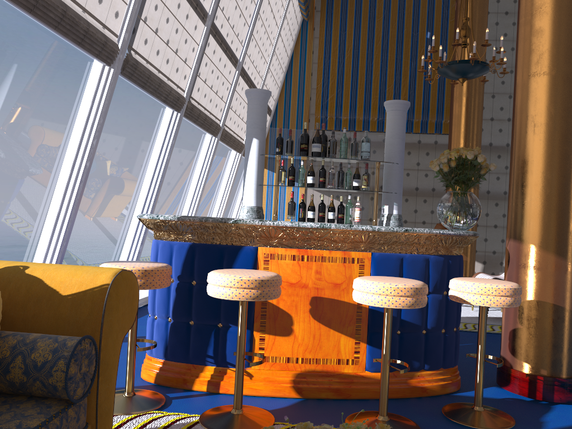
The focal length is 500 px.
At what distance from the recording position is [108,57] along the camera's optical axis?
3.63m

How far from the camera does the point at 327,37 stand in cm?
951

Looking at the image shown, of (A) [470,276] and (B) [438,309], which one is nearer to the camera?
(B) [438,309]

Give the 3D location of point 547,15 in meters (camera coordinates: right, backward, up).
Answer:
(1.63, -3.21, 1.32)

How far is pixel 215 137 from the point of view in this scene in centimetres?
675

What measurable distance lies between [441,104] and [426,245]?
685 cm

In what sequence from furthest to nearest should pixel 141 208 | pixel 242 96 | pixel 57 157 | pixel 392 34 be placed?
pixel 57 157 > pixel 392 34 > pixel 242 96 > pixel 141 208

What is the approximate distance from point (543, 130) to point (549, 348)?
4.58ft

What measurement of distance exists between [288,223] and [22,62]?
2354 cm

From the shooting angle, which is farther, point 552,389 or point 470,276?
point 470,276

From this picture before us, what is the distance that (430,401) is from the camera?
121 inches

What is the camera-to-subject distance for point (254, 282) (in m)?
2.44

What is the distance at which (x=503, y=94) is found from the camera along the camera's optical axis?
932 cm

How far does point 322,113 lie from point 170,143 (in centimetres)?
480

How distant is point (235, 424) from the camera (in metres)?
2.50

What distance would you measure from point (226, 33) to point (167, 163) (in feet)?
5.99

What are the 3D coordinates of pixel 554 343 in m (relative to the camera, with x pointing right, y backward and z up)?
(1.64, -3.14, -0.79)

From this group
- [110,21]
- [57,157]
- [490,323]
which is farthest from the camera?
[57,157]

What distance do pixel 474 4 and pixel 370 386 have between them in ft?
22.0

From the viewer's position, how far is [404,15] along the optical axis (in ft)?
30.7

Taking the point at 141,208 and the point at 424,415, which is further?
the point at 141,208

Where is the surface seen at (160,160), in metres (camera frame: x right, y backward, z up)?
(-1.45, -5.25, 0.63)

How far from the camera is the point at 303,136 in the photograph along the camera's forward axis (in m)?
4.24
